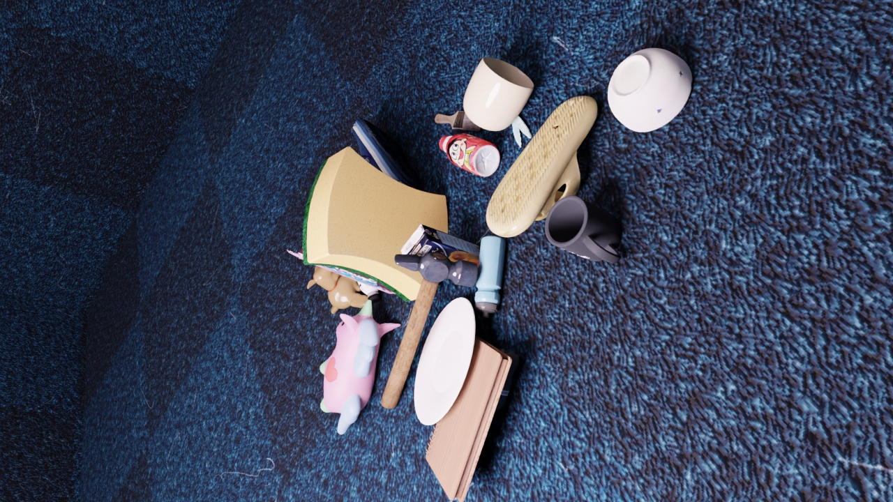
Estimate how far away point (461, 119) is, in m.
1.215
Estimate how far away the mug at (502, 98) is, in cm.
107.3
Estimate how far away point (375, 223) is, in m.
1.067
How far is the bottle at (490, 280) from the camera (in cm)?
101.6
